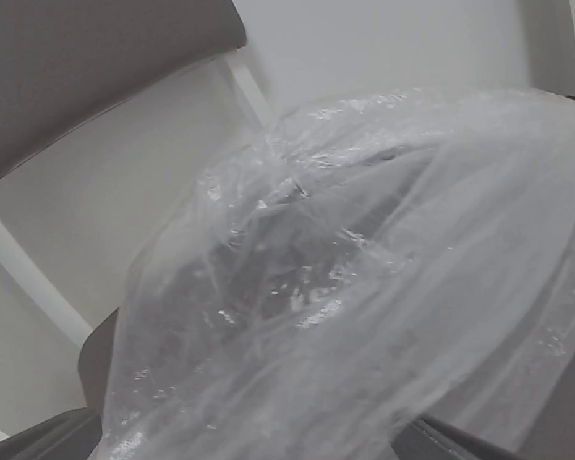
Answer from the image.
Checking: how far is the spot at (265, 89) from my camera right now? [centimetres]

around 45.7 centimetres

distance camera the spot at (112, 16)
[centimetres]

around 25.0 centimetres

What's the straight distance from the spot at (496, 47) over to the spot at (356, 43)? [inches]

around 19.1 inches

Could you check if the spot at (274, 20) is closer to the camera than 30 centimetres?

no

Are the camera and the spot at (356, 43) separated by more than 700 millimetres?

no

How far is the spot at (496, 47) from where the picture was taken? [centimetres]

around 69.5 centimetres

